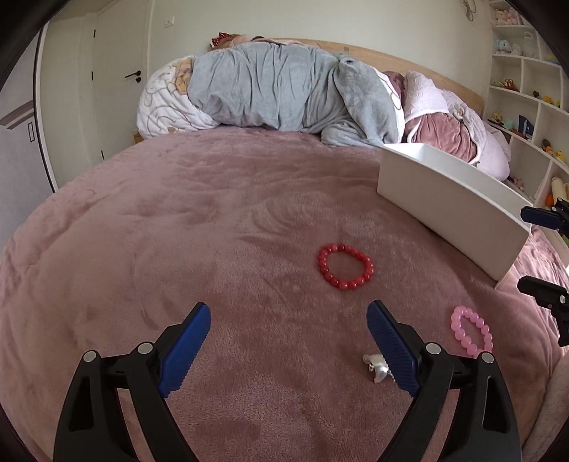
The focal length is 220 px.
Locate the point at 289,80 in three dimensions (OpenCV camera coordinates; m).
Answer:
(0.010, -0.620, 0.651)

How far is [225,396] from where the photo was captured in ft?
0.43

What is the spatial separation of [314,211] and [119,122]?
7.105 feet

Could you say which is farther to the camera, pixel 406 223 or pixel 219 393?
pixel 406 223

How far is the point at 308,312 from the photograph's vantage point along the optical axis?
198 mm

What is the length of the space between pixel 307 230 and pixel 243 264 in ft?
0.33

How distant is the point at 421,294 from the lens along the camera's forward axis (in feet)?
0.68

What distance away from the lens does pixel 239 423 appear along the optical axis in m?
0.12

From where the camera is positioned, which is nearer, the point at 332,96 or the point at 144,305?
the point at 144,305

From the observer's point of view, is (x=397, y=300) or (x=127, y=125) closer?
(x=397, y=300)

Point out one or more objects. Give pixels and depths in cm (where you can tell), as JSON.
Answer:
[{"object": "pink bead bracelet", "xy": [473, 332]}, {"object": "white open box", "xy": [451, 205], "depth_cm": 25.1}, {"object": "pink plush cover", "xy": [212, 219], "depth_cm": 31.3}, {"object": "red bead bracelet", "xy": [345, 266]}, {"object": "silver pearl pendant", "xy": [378, 366], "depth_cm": 14.5}]

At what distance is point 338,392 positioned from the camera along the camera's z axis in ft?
0.46

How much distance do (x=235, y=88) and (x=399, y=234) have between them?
76.0 centimetres

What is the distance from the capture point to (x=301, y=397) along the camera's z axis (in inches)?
5.38

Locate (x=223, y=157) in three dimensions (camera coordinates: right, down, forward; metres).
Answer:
(-0.167, -0.233, 0.527)

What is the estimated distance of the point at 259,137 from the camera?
0.70m

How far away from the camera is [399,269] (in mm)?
235

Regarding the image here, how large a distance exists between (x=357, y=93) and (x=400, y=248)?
581mm
